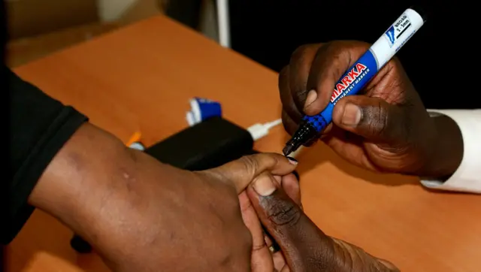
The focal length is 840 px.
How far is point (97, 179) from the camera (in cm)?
46.5
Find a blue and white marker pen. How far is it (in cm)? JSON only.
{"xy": [359, 75], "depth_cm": 57.8}
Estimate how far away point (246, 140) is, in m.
0.653
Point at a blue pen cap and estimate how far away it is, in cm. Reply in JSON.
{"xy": [203, 110], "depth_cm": 69.0}
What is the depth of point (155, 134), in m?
0.686
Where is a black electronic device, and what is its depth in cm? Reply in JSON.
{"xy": [197, 151], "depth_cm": 62.5}
